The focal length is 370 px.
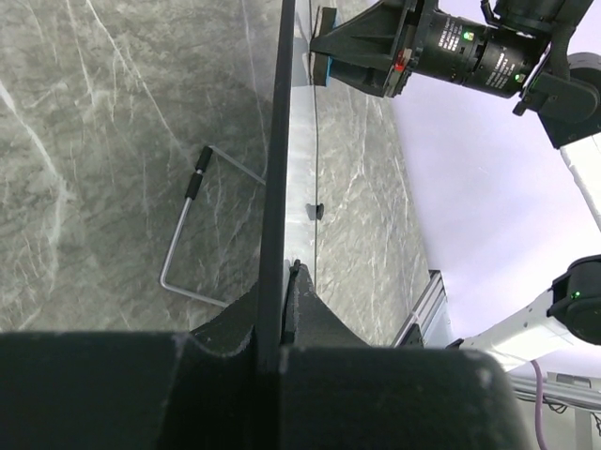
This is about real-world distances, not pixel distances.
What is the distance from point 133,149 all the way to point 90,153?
37 millimetres

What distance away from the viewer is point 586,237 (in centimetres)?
68.7

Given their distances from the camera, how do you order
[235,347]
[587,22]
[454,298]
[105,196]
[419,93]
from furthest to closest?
1. [454,298]
2. [419,93]
3. [587,22]
4. [105,196]
5. [235,347]

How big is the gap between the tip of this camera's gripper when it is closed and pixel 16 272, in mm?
220

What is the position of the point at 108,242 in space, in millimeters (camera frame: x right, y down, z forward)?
(-158, 12, 303)

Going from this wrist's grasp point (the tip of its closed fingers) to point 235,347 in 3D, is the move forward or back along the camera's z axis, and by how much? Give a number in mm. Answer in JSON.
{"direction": "back", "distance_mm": 82}

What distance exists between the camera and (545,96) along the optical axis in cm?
32.2

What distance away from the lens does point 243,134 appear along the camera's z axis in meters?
0.427

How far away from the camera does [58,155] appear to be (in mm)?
278

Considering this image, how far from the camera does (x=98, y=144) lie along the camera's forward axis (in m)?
0.301

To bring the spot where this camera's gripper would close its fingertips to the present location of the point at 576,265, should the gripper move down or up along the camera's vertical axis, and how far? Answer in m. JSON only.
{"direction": "down", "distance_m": 0.031}

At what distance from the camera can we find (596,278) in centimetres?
42.3

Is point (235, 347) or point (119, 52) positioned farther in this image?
point (119, 52)

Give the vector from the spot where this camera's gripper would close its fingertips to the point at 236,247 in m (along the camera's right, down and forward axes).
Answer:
(-0.064, 0.004, 0.261)

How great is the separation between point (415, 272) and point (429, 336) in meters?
0.161

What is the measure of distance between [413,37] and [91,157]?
0.301 metres

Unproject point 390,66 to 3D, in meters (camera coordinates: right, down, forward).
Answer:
(0.084, -0.149, 0.336)

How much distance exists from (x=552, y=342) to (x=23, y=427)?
56.9 cm

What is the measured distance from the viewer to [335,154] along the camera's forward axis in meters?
0.574

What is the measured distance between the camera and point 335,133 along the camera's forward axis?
57.7 centimetres

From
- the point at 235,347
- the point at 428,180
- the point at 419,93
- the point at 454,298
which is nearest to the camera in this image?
the point at 235,347

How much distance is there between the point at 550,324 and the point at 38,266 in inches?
21.31

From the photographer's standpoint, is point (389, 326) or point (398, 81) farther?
point (389, 326)

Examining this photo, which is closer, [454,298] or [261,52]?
[261,52]

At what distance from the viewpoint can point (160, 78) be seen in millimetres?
347

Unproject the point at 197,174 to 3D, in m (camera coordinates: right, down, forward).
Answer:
(-0.103, -0.053, 0.372)
